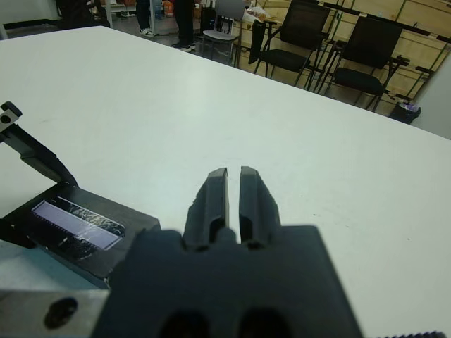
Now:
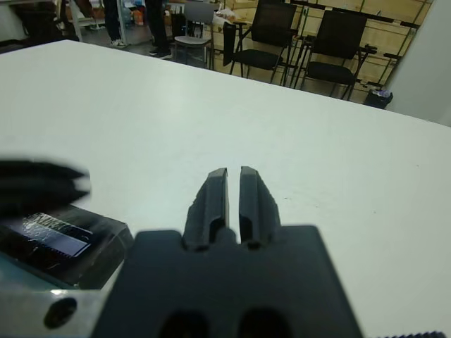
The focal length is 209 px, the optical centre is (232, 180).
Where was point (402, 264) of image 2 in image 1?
[430, 298]
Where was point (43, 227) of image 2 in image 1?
[76, 217]
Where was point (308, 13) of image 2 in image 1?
[341, 17]
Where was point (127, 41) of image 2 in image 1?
[155, 30]
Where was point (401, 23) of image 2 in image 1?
[437, 37]
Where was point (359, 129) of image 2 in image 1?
[391, 147]
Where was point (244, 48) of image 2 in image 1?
[271, 47]
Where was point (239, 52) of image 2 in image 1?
[266, 51]
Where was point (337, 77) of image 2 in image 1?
[364, 86]
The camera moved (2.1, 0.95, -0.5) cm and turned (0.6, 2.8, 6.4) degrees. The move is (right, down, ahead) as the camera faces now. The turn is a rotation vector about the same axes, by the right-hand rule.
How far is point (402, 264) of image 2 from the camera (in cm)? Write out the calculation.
Same point in image 1: (430, 298)
Lens distortion: too large to triangulate
Estimated depth: about 19.7 cm
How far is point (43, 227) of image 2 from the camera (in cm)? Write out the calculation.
Same point in image 1: (76, 217)
Lens distortion: small
Corrected for the turn = (76, 217) rotated by (-0.6, -2.8, -6.4) degrees = (65, 239)
Parallax in x = 65 - 43 = 22 px
Pixels from centre = 65 - 232 = -167 px
Depth = (focal length * move right - pixels from centre * move ahead) / parallax = (209 * 2.1 - (-167) * (-0.5)) / 22 = (438.9 - 83.5) / 22 = 355.4 / 22 = 16.2 cm
